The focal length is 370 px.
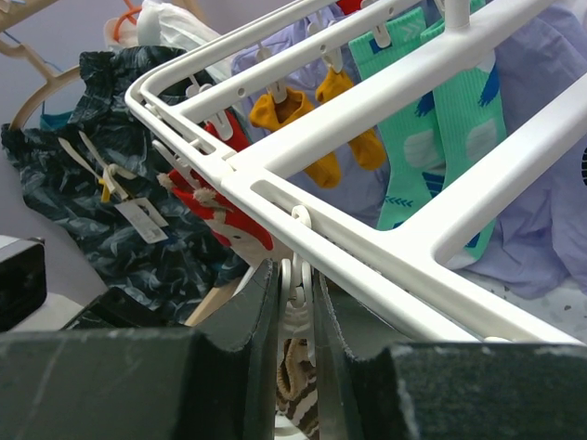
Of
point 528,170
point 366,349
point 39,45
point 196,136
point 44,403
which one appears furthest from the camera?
point 39,45

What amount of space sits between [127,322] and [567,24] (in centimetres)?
48.0

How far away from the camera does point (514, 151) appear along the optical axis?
0.491 ft

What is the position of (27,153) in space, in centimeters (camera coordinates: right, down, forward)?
(-44.4, -11.1, 61.2)

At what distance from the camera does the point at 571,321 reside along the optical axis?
0.489 m

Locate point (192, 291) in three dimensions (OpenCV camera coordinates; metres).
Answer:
(-0.206, 0.146, 0.749)

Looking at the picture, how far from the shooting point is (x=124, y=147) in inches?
22.32

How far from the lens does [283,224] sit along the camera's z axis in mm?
125

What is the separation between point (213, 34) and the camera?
0.505m

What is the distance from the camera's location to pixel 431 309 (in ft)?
0.305

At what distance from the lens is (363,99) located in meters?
0.199

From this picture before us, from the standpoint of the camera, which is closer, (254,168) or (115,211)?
(254,168)

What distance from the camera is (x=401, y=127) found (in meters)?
0.466

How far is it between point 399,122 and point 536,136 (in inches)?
12.65

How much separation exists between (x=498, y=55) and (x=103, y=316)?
18.17 inches

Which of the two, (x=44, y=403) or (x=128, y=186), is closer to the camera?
(x=44, y=403)

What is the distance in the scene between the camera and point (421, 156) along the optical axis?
0.489 meters

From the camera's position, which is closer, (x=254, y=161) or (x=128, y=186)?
(x=254, y=161)

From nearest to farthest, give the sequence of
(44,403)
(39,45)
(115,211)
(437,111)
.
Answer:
(44,403) < (437,111) < (39,45) < (115,211)

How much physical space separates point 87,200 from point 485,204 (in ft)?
2.274

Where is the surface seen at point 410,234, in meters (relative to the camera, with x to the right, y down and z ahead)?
(0.039, 0.005, 0.121)

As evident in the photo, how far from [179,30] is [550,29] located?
457 millimetres

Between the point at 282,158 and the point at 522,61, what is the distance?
0.376 m
